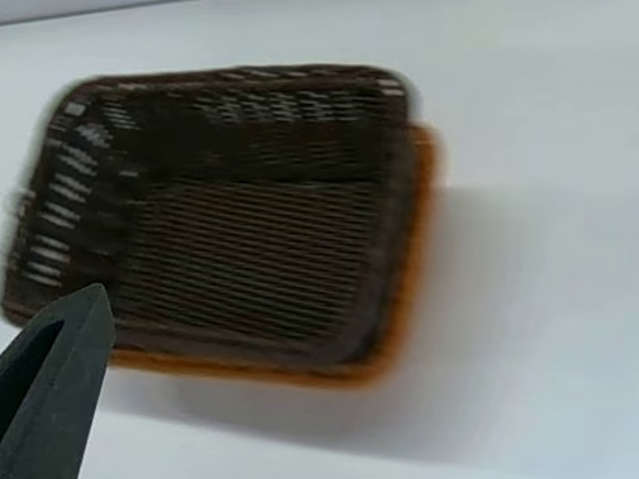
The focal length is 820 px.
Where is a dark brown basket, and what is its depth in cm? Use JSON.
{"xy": [219, 195], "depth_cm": 71.8}
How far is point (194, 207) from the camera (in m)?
0.72
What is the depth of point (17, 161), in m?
0.89
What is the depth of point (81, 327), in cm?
11.3
